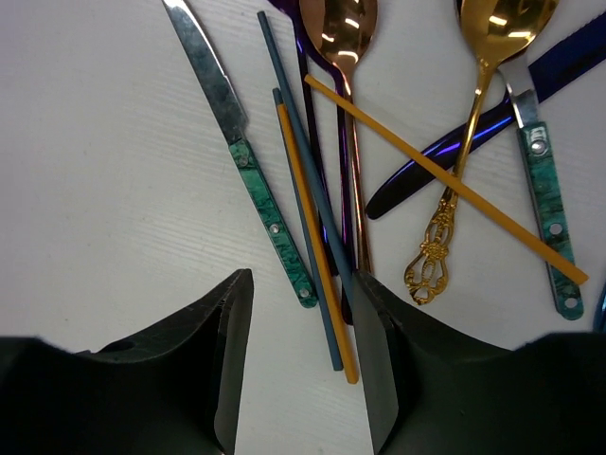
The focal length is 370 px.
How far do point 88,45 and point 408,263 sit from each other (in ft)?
0.80

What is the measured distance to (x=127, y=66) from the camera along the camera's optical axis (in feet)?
0.77

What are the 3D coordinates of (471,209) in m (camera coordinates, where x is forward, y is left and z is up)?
(0.213, -0.098, 0.010)

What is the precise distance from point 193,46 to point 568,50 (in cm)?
20.2

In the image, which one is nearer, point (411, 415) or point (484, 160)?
point (411, 415)

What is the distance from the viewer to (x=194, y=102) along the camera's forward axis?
0.759ft

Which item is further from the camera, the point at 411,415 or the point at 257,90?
the point at 257,90

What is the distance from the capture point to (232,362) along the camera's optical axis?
0.11 m

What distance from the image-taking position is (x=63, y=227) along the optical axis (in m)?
0.28

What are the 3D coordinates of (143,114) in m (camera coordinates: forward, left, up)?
(0.240, 0.101, 0.072)

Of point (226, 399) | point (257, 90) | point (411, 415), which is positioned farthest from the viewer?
point (257, 90)

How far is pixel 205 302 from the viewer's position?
10.5cm

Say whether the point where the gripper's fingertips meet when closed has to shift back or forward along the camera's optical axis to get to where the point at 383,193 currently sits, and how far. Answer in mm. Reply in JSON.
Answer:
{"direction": "forward", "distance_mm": 69}

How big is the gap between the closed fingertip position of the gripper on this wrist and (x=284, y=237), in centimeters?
8.7

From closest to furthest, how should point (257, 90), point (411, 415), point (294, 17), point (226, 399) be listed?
1. point (411, 415)
2. point (226, 399)
3. point (294, 17)
4. point (257, 90)

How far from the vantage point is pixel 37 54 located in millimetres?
245

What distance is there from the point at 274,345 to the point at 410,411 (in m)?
0.21

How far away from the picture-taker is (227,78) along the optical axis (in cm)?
22.2

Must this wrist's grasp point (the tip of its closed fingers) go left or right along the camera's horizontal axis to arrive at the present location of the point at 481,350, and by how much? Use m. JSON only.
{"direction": "right", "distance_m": 0.033}

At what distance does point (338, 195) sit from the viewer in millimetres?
227

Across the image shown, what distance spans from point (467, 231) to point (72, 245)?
0.28m

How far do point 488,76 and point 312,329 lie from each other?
18.2cm

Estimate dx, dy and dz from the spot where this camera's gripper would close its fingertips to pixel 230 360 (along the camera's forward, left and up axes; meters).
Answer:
(-0.041, 0.020, -0.018)

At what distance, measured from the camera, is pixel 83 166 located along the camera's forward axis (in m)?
0.26

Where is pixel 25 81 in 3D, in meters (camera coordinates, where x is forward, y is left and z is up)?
(0.252, 0.187, 0.098)

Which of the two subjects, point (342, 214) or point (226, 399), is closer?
point (226, 399)

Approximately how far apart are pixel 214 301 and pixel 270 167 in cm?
13.9
